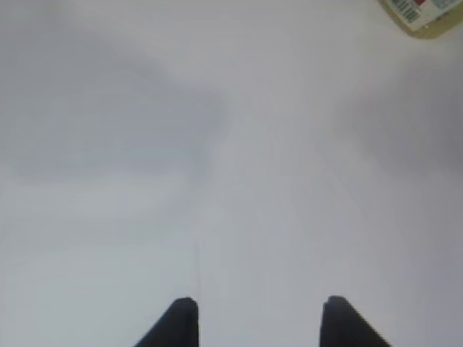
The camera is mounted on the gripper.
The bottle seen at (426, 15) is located 188 millimeters from the end effector's fingertips.
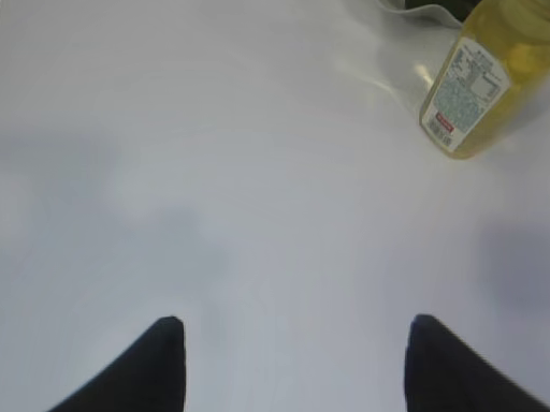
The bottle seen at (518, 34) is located 246 millimeters from the end effector's fingertips.
